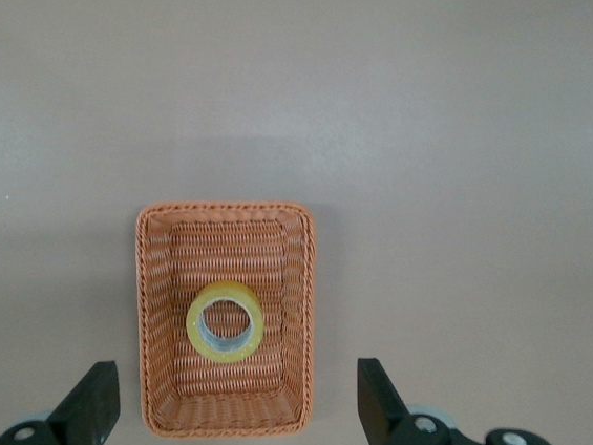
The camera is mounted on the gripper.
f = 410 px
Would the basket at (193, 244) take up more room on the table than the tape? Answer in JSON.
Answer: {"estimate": "yes"}
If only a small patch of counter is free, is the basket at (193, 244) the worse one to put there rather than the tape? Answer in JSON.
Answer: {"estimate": "yes"}
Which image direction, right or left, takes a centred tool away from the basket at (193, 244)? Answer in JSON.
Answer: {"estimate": "right"}
